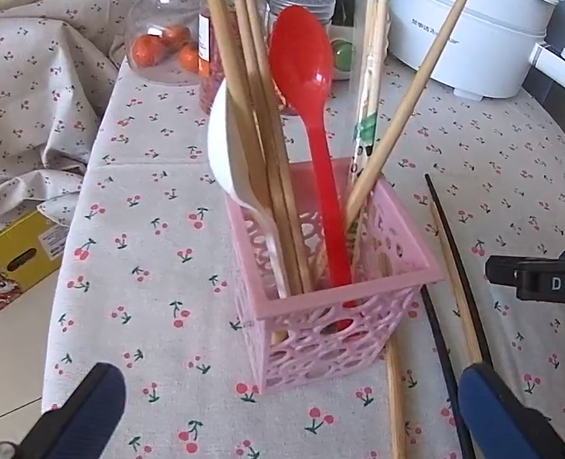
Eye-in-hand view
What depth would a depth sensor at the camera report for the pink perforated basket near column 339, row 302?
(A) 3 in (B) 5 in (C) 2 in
(B) 5 in
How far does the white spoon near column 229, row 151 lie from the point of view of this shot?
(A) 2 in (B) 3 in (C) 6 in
(C) 6 in
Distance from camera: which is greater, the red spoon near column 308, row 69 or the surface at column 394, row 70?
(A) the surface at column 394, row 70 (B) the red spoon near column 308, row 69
(A) the surface at column 394, row 70
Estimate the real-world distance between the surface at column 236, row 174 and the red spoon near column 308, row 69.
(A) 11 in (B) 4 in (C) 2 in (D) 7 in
(C) 2 in
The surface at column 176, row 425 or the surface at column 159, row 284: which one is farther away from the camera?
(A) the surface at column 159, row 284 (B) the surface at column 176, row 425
(A) the surface at column 159, row 284
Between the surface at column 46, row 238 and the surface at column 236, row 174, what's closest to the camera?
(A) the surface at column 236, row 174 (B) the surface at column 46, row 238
(A) the surface at column 236, row 174
